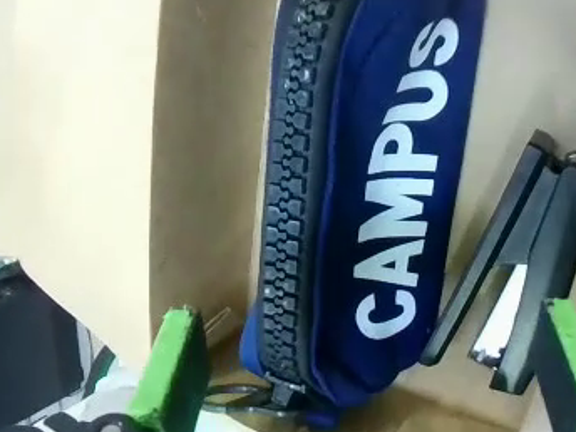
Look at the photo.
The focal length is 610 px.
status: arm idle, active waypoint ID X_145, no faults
**what's the gap in depth from the black stapler located at (526, 252) to the point at (44, 312)
Use mm. Answer in JSON.**
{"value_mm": 1736}

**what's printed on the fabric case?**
It has the word CAMPUS printed in white capital letters.

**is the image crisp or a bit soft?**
a bit soft and grainy

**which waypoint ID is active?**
The active waypoint ID is X_145.

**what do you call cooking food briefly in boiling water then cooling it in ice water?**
blanching

**From the camera's point of view, which is nearer: the point at (374, 364) or the point at (118, 337)? Answer in JSON.**
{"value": "point at (374, 364)"}

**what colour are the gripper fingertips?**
bright green

